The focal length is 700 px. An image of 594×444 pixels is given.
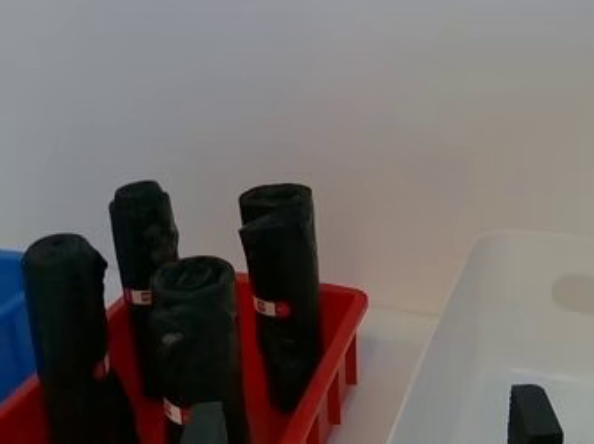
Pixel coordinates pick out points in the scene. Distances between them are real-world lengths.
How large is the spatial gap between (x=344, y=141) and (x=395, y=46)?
9.0cm

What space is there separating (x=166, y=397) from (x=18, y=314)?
8.49 inches

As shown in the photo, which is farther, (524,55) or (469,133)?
(469,133)

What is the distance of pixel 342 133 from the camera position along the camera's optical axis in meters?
0.567

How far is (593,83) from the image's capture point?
48.3cm

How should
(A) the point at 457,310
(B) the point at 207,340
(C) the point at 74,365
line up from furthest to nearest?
(A) the point at 457,310 > (C) the point at 74,365 > (B) the point at 207,340

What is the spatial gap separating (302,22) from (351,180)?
135 millimetres

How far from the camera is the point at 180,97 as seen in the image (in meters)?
0.605

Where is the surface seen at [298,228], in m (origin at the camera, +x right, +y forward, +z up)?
(0.002, 0.431, -0.004)

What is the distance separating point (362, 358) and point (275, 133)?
20.0 cm

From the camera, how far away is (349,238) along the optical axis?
23.86 inches

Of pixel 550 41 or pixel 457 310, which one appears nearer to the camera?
pixel 457 310

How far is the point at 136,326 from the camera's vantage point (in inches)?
19.40

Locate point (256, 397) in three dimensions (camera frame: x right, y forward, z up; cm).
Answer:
(-2.8, 50.6, -12.6)

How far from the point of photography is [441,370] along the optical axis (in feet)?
1.310

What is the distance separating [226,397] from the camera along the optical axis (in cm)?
36.1

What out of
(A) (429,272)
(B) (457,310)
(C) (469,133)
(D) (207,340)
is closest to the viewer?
(D) (207,340)

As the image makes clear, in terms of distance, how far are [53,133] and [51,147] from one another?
1.5 cm

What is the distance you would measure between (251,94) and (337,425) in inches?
10.80

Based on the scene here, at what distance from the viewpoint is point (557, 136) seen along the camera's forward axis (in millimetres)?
507

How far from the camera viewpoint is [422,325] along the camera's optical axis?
1.948ft

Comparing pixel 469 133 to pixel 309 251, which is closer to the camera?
pixel 309 251

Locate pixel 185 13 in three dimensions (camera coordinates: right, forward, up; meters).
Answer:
(-0.090, 0.572, 0.172)
